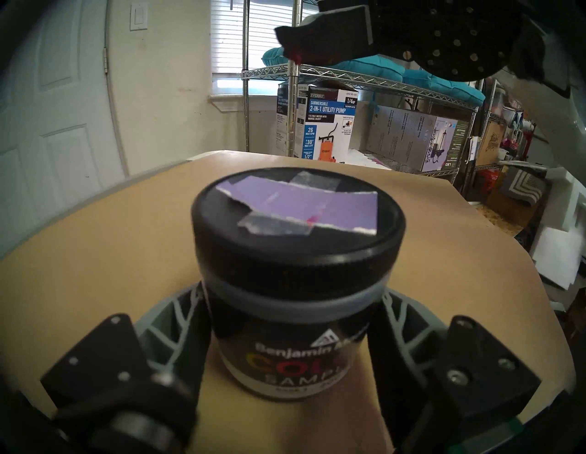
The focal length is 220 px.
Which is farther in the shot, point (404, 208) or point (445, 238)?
point (404, 208)

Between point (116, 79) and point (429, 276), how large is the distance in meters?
1.12

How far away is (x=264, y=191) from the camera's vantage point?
8.5 centimetres

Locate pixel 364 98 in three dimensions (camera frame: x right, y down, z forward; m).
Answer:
(0.430, -0.757, 1.260)

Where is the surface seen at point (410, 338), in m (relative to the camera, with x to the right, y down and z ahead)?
(0.041, 0.039, 0.072)

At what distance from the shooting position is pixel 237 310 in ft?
0.22

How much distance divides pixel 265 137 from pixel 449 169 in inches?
42.28

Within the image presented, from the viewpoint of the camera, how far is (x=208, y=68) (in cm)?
84.2

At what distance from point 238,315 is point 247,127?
104.8 centimetres

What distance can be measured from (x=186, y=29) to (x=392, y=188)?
989 millimetres

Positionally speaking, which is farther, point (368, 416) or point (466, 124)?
point (466, 124)

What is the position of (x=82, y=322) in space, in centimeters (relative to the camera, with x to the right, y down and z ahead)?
(-11.9, 5.5, 10.2)

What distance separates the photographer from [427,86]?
0.82 meters

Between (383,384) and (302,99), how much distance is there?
73.7cm

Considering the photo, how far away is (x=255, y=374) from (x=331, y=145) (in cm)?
78.5

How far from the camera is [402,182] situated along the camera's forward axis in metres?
0.35

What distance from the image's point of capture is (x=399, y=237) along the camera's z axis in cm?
6.6

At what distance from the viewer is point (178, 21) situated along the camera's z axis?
689 millimetres

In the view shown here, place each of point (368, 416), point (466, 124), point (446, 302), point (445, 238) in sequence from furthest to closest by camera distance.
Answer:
point (466, 124), point (445, 238), point (446, 302), point (368, 416)

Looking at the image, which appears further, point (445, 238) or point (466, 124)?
point (466, 124)

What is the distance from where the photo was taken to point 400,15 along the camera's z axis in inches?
4.33

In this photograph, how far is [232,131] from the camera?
39.81 inches

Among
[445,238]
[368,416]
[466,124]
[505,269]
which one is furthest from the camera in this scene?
[466,124]
